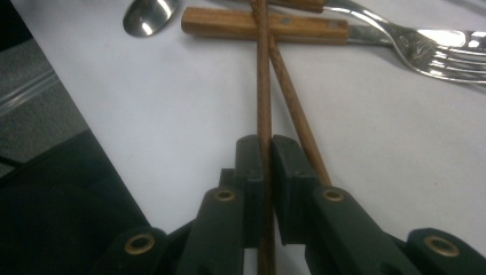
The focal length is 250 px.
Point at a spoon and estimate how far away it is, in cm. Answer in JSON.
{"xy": [146, 14], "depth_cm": 17.1}
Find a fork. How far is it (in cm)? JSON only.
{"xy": [423, 48], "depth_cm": 13.7}
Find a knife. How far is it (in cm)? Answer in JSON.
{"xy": [229, 23], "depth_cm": 14.4}
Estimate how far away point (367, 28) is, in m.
0.141
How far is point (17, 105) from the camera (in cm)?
101.9
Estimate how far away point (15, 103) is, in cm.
102.6
